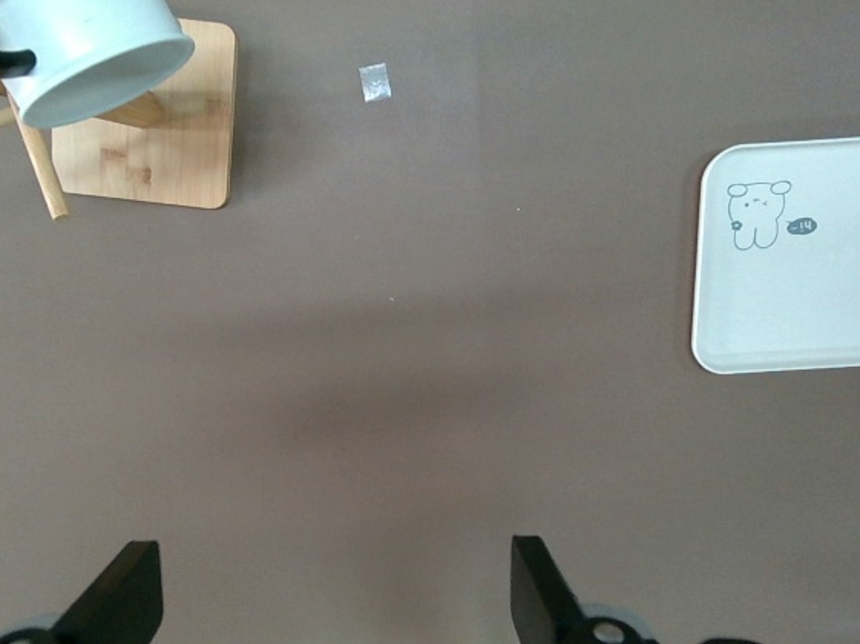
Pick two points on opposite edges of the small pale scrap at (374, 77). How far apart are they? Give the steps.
Actual size ≈ 3.2 cm
Endpoints: (371, 64), (379, 100)
Size in pixels = sqrt((379 - 371)^2 + (100 - 64)^2) = 37 px
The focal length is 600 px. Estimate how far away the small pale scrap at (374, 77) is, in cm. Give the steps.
Depth = focal length * actual size / size in pixels = 600 * 3.2 / 37 = 51.9 cm
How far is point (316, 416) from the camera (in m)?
0.60
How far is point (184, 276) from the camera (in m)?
0.57
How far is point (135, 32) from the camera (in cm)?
26.8
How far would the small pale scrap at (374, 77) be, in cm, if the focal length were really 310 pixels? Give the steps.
Depth = focal length * actual size / size in pixels = 310 * 3.2 / 37 = 26.8 cm
